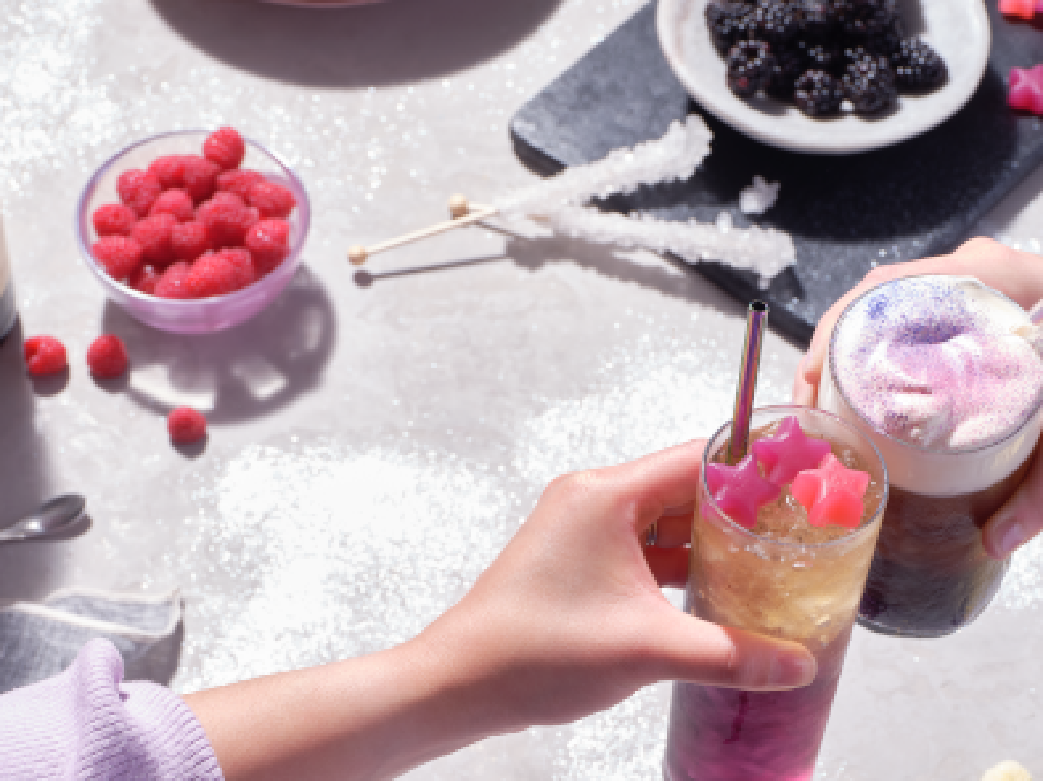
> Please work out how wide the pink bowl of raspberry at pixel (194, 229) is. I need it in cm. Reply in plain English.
My estimate is 9.4 cm.
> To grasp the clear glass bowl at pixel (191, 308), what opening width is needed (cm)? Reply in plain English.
Something like 9.5 cm.
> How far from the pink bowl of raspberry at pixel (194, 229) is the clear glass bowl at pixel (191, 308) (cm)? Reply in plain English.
Approximately 3.6 cm.
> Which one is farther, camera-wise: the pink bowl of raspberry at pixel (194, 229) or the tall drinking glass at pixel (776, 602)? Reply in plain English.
The pink bowl of raspberry is deeper.
